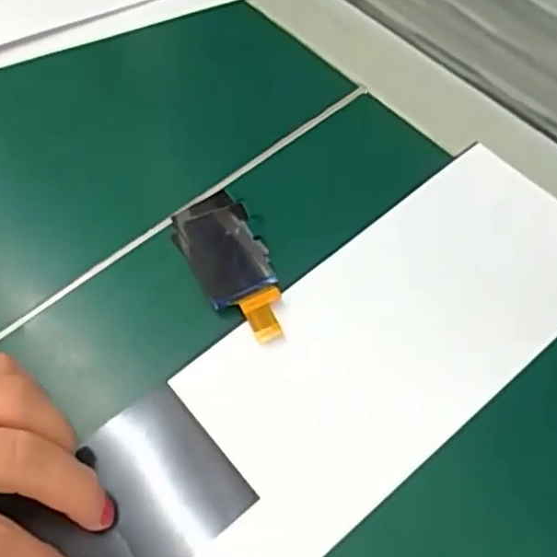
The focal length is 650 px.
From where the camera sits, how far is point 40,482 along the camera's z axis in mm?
197

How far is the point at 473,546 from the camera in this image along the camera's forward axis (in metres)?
0.225

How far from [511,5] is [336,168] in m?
0.104

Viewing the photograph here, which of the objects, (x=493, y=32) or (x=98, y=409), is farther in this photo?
(x=493, y=32)

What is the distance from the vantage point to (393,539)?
223 mm

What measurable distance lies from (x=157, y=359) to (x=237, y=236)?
0.061m

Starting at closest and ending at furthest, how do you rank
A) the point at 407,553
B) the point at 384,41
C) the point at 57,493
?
the point at 57,493 < the point at 407,553 < the point at 384,41

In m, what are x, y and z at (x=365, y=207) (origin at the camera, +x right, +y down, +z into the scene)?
(0.038, -0.032, 0.292)

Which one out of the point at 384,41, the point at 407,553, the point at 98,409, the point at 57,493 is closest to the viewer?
the point at 57,493

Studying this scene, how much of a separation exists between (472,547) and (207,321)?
124mm

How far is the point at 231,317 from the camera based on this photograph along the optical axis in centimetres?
26.1

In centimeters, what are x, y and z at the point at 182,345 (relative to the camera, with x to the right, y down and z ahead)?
(-3.8, 2.7, 25.6)

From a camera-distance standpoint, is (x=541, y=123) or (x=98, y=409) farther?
(x=541, y=123)

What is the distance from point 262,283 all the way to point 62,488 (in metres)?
0.108

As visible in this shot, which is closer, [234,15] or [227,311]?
[227,311]

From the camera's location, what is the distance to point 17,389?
0.680 feet

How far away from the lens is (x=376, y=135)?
1.028 feet

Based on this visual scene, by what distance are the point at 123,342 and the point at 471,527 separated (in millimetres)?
144

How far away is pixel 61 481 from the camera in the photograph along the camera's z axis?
0.200 m

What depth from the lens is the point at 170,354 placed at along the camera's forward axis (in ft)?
0.832

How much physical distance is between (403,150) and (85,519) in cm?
20.9

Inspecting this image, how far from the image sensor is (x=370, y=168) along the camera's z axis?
12.03 inches

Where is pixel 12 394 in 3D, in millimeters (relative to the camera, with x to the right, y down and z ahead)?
(-86, 37, 206)
